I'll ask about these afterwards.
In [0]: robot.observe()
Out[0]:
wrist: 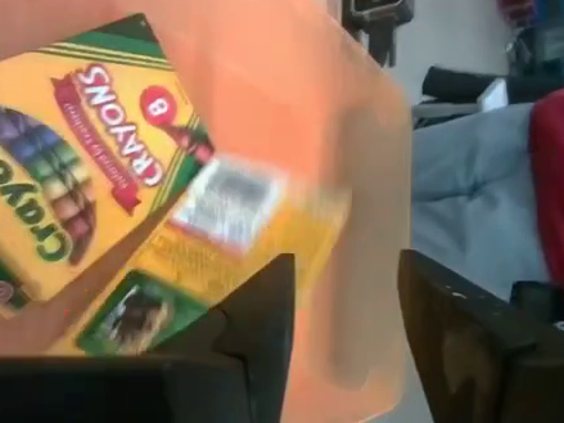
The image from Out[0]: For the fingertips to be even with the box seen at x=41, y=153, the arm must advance 4.1 cm.
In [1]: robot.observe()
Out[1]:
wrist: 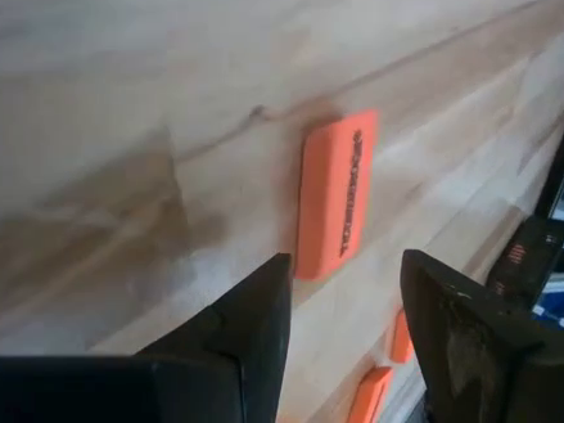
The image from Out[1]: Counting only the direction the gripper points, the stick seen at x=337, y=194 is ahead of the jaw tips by 1.3 cm.
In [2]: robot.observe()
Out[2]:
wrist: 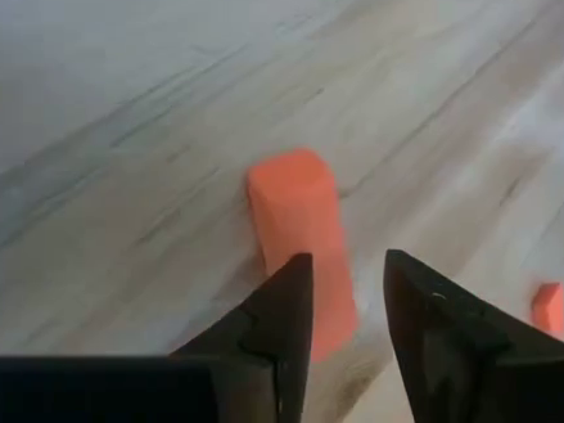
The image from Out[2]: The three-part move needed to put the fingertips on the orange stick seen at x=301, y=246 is 1.3 cm to the left, 0.5 cm up and 0.3 cm forward.
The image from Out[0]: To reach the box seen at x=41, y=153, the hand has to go left.
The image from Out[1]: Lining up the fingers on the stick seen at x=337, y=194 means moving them 0.4 cm to the left and 1.6 cm up.
